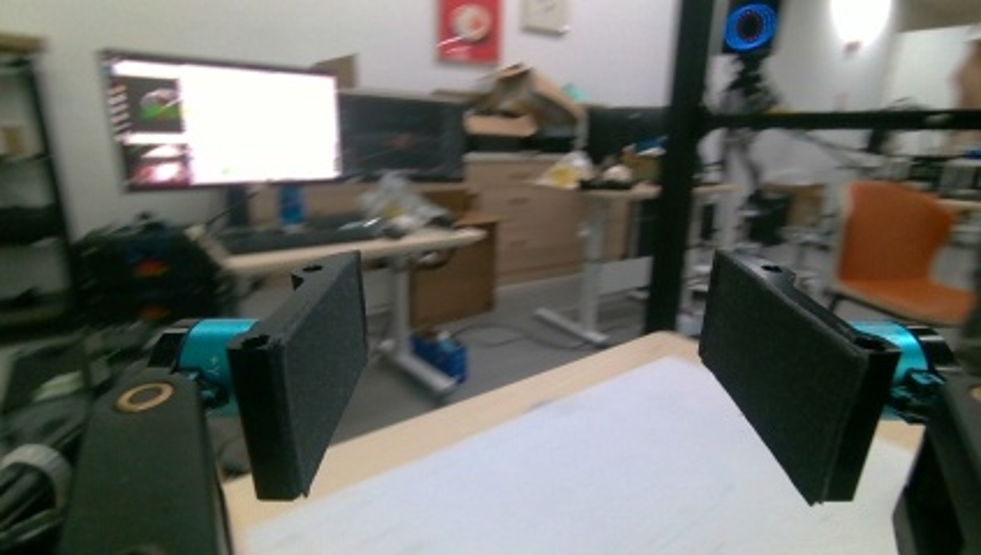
61 cm of clearance, enough for the monitor @ (223, 123)? Yes
The monitor @ (223, 123) is how far from the camera? I need it in centimetres. Reply in plain English. Along the camera's viewing axis, the monitor @ (223, 123) is 149 cm out.
